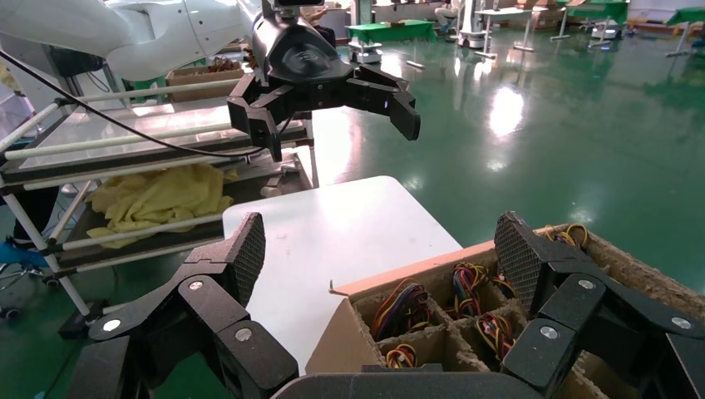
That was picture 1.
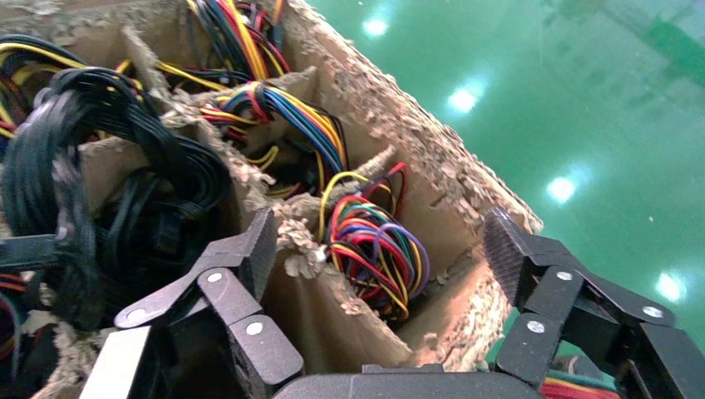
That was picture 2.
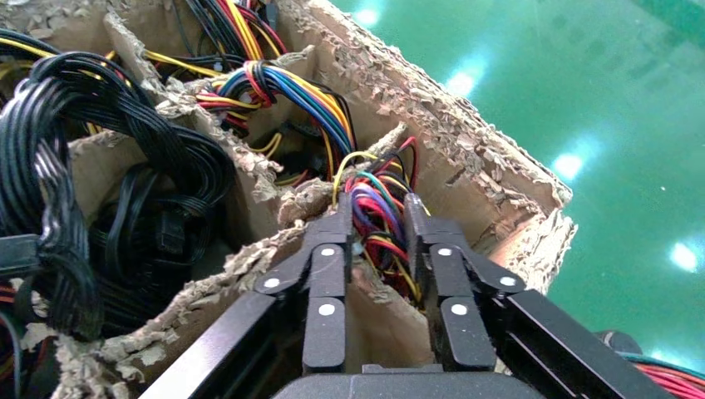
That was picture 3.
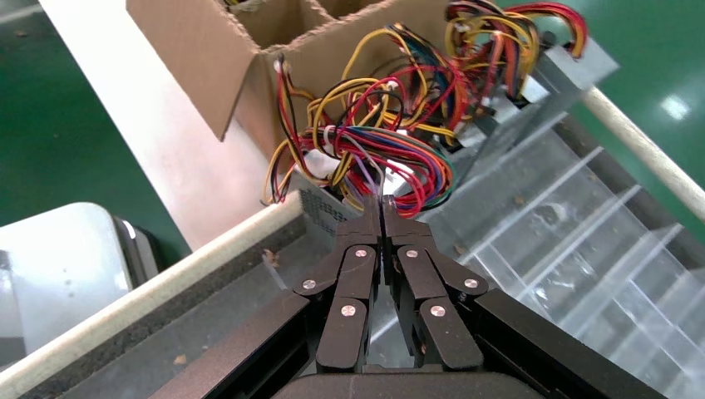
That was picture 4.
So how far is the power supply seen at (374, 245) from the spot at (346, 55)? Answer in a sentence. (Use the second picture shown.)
The Euclidean distance from the power supply seen at (374, 245) to the spot at (346, 55) measures 12.7 centimeters.
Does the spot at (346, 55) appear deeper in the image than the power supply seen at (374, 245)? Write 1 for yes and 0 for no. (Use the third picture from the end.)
1
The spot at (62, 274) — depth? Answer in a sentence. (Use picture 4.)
The spot at (62, 274) lies at roughly 98.0 centimeters from the camera.
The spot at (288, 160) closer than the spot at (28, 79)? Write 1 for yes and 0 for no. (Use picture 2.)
0
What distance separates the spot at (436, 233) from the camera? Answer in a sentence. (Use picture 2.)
The camera sees the spot at (436, 233) at a depth of 23.0 centimeters.
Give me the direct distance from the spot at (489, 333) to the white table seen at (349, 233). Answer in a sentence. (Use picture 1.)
A straight line from the spot at (489, 333) to the white table seen at (349, 233) would be 59.5 centimeters long.
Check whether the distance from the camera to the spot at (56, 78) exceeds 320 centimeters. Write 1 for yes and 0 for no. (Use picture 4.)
0
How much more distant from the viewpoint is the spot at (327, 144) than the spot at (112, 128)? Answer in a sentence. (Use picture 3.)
The front-to-back separation from the spot at (112, 128) back to the spot at (327, 144) is 4.7 centimeters.
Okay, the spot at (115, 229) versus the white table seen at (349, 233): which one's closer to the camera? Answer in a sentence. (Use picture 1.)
Of the spot at (115, 229) and the white table seen at (349, 233), the camera is closer to the white table seen at (349, 233).
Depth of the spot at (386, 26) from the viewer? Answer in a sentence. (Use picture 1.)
Relative to the camera, the spot at (386, 26) sits at a depth of 483.2 centimeters.
